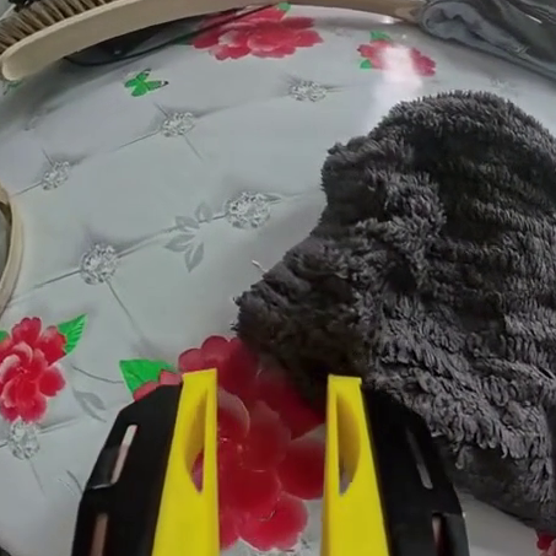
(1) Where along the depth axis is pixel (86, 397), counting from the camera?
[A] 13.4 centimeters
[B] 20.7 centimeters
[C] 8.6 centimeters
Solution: [B]
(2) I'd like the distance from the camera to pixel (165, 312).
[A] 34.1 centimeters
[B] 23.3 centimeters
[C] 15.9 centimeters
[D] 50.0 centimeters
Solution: [B]
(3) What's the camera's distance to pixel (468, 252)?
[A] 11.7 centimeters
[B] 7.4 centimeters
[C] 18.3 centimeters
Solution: [C]
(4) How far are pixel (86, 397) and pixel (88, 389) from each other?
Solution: 0.5 centimeters
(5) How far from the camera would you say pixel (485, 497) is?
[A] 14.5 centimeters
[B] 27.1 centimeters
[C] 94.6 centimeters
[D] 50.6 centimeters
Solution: [A]
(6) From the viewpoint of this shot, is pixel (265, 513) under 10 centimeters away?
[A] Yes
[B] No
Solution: [B]
